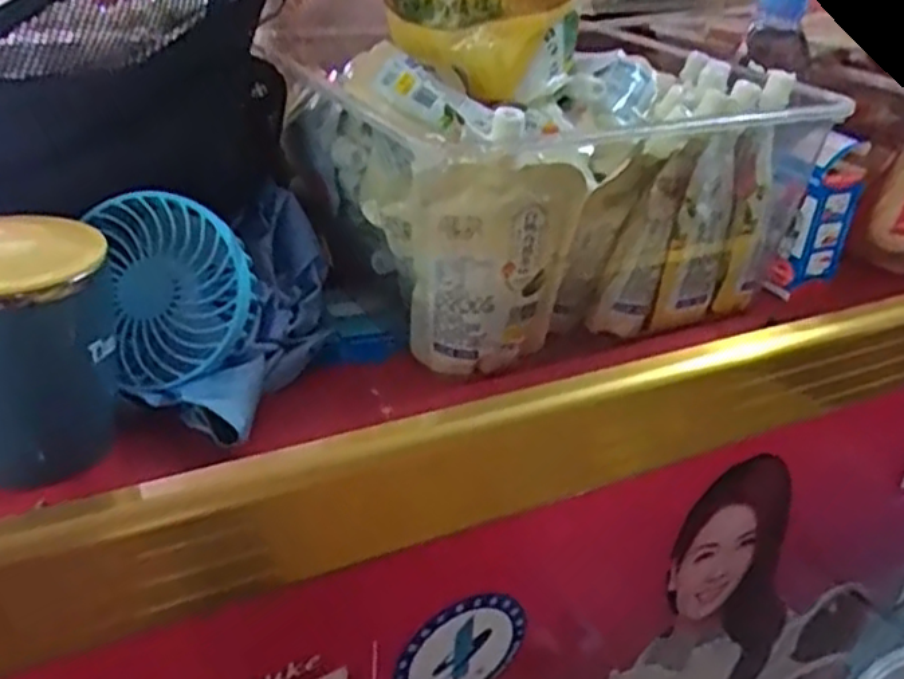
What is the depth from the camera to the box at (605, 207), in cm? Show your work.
Opposite edges: (290, 138), (816, 156)
Real size parallel to the image plane ~ 35.1 cm
Size in pixels = sqrt((816 - 290)**2 + (156 - 138)**2) = 526 px
Focal length ~ 860 px
Depth = focal length * real size / size in pixels = 860 * 35.1 / 526 = 57.4 cm
